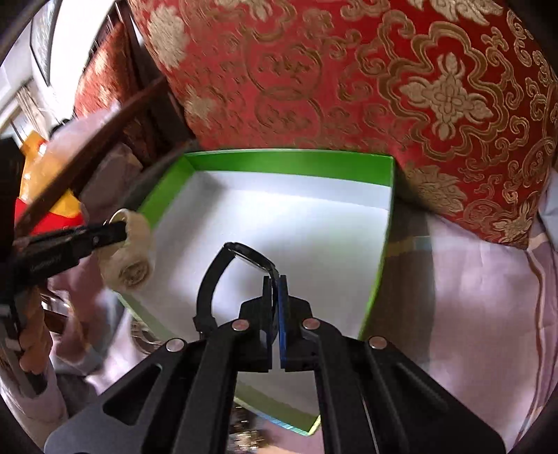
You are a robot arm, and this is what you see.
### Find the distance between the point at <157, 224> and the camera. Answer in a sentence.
In camera coordinates, the point at <157, 224> has a depth of 26.8 cm.

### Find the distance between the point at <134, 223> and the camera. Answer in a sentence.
In camera coordinates, the point at <134, 223> has a depth of 15.8 cm.

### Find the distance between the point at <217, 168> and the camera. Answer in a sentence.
In camera coordinates, the point at <217, 168> has a depth of 27.9 cm.

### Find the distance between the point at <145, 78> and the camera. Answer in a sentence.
In camera coordinates, the point at <145, 78> has a depth of 40.7 cm.

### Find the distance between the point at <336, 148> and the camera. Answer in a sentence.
In camera coordinates, the point at <336, 148> has a depth of 17.4 cm.

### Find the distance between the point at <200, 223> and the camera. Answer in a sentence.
In camera coordinates, the point at <200, 223> has a depth of 29.5 cm.

